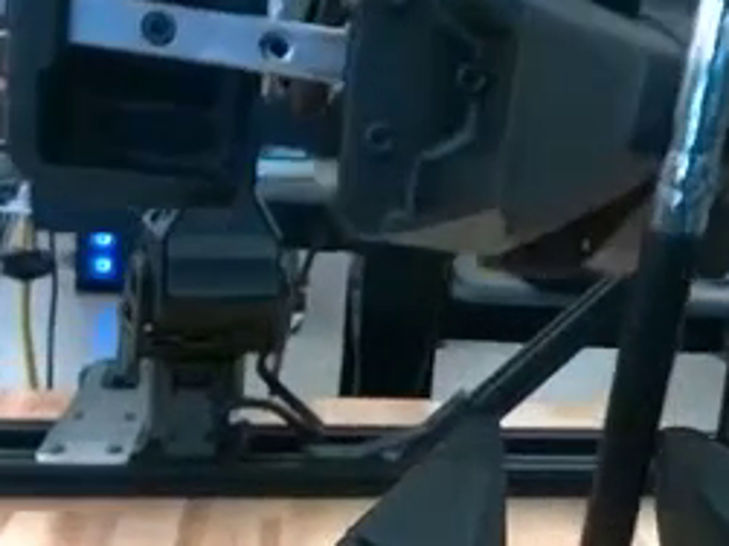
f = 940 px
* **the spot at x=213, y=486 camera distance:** 56.4 centimetres.
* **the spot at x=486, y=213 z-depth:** 13.8 centimetres.
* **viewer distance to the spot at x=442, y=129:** 15.4 centimetres.
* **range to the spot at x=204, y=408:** 57.1 centimetres.
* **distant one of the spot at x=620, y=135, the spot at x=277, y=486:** The spot at x=277, y=486.
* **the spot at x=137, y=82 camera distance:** 17.8 centimetres.
